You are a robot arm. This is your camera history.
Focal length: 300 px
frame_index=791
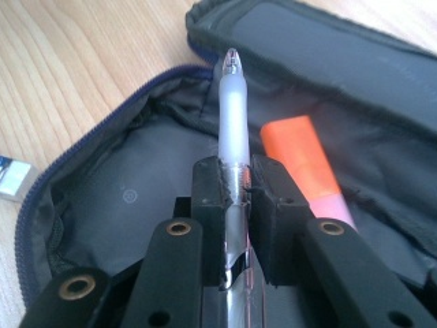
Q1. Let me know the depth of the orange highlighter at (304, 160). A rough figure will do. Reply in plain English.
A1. Depth: 13 centimetres.

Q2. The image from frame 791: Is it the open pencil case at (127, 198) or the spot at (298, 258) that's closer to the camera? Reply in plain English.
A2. The spot at (298, 258) is the nearer one.

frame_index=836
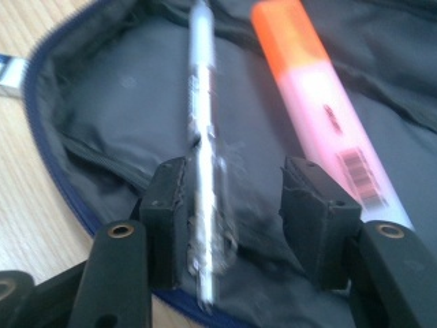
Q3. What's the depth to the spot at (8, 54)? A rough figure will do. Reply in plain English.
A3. Somewhere near 16 centimetres.

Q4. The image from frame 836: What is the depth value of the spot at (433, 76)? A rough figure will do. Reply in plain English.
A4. I'd say 14 centimetres.

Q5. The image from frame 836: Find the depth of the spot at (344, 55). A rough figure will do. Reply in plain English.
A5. The camera is 16 centimetres from the spot at (344, 55).

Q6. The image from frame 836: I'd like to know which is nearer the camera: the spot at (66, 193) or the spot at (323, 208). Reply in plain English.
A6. The spot at (323, 208) is nearer the lens.

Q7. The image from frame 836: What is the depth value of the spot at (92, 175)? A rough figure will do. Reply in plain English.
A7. Roughly 12 centimetres.

